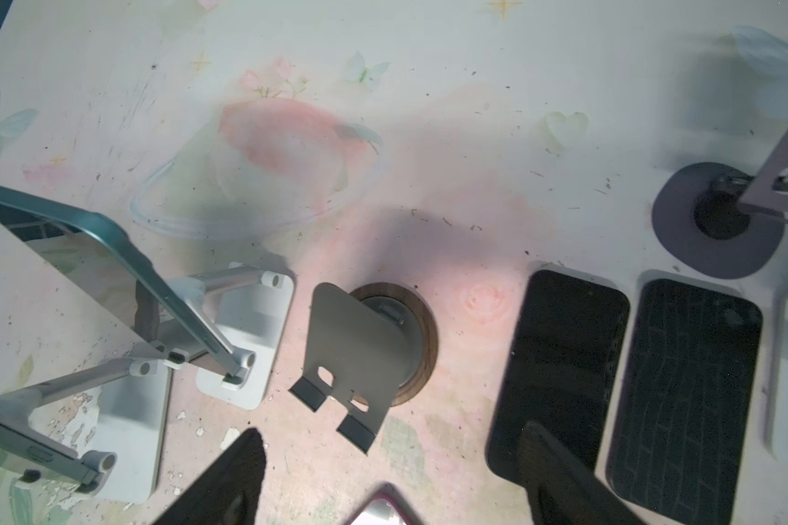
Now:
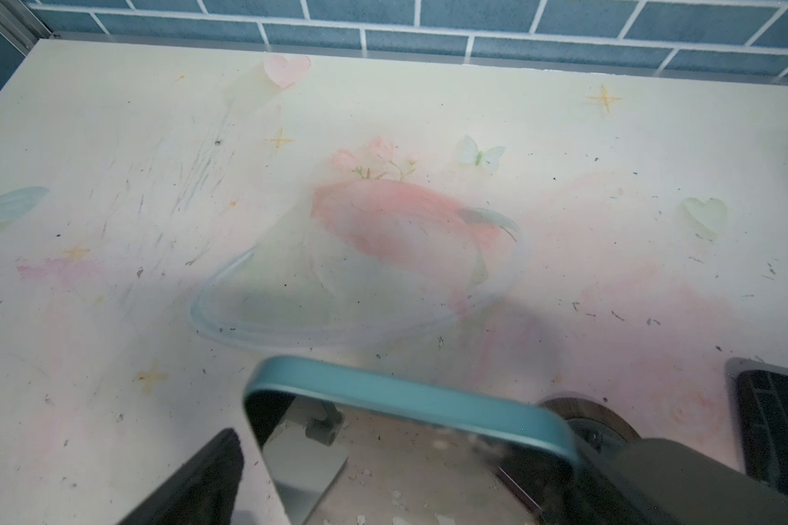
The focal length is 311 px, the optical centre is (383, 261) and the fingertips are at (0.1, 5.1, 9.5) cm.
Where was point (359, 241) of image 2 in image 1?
[251, 153]
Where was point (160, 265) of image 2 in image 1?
[111, 171]
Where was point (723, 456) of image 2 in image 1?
[497, 336]
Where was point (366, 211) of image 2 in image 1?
[260, 127]
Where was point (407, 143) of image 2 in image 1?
[304, 62]
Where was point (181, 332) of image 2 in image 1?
[123, 221]
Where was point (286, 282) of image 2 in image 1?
[195, 186]
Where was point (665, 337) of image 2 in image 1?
[482, 240]
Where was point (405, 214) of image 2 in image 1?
[291, 129]
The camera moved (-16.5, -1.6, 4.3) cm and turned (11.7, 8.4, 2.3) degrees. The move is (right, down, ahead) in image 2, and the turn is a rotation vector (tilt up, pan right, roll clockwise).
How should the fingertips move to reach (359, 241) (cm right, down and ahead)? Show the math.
Same point in image 1: (251, 153)
Lens distortion: small
Without the rotation = (251, 153) rotated by (-11.7, -8.4, -2.3) degrees = (198, 221)
Disparity in x = 198 - 359 = -161 px
Pixels from centre = 198 - 383 = -185 px
Depth = (focal length * move right - pixels from centre * move ahead) / disparity = (311 * (-16.5) - (-185) * 4.3) / (-161) = (-5131.5 - (-795.5)) / (-161) = -4336 / (-161) = 26.9 cm
Right of the camera ~ -2.0 cm
Down from the camera ~ -1.6 cm
From the fingertips = (right, down, depth) - fingertips = (-2.0, -1.6, 26.9) - (0.1, 5.1, 9.5) = (-2.1, -6.7, 17.4) cm
Is that point where the fingertips would close? no
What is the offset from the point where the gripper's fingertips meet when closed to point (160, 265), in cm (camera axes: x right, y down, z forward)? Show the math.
Same point in image 1: (111, 171)
Lens distortion: small
Without the rotation = (111, 171) rotated by (-11.7, -8.4, -2.3) degrees = (28, 241)
Disparity in x = 28 - 160 = -132 px
Pixels from centre = 28 - 383 = -355 px
Depth = (focal length * move right - pixels from centre * move ahead) / disparity = (311 * (-16.5) - (-355) * 4.3) / (-132) = (-5131.5 - (-1526.5)) / (-132) = -3605 / (-132) = 27.3 cm
Right of the camera = (x - centre x) * depth / focal length = (160 - 383) * 27.3 / 311 = -19.6 cm
Down from the camera = (y - centre y) * depth / focal length = (265 - 261) * 27.3 / 311 = 0.4 cm
From the fingertips = (right, down, depth) - fingertips = (-19.6, 0.4, 27.3) - (0.1, 5.1, 9.5) = (-19.7, -4.7, 17.8) cm
Is that point where the fingertips would close? no
